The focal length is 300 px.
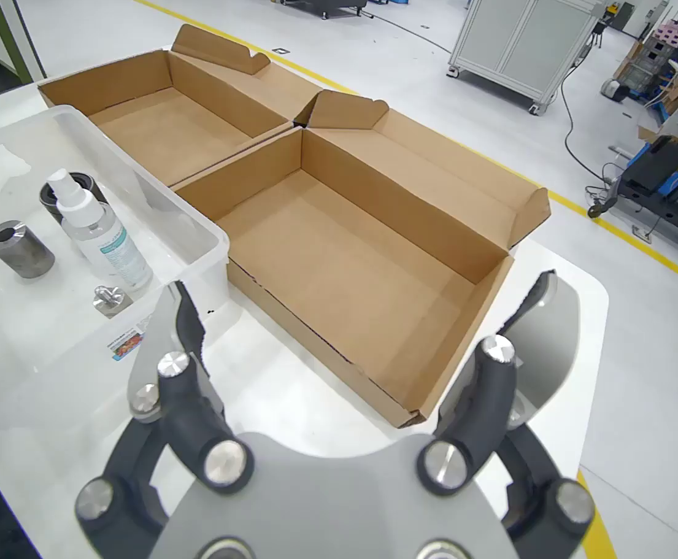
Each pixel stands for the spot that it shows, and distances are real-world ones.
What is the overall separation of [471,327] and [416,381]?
3.18 inches

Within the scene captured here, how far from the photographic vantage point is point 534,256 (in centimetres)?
43.4

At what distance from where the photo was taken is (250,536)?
0.168ft

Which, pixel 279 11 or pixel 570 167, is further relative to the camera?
pixel 279 11

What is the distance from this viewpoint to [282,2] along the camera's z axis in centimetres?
331.5

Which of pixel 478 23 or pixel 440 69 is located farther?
pixel 440 69

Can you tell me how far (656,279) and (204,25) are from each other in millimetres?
3851

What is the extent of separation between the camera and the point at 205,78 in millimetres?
467

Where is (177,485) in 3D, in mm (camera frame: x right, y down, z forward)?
(-129, 163, 235)

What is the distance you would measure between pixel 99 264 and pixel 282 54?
2.733 m

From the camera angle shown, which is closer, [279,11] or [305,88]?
[305,88]

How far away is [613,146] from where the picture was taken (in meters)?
2.163

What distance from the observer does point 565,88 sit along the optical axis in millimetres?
2877

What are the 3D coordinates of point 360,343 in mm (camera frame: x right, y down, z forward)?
(21, 67, 316)

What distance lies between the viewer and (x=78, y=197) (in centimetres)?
22.2

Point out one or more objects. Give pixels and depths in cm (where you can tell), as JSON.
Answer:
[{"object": "steel cylinder", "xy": [18, 249]}, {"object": "upright spray bottle", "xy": [98, 233], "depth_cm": 24.6}]

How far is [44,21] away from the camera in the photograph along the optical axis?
211.0 centimetres

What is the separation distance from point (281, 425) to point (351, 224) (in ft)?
0.844
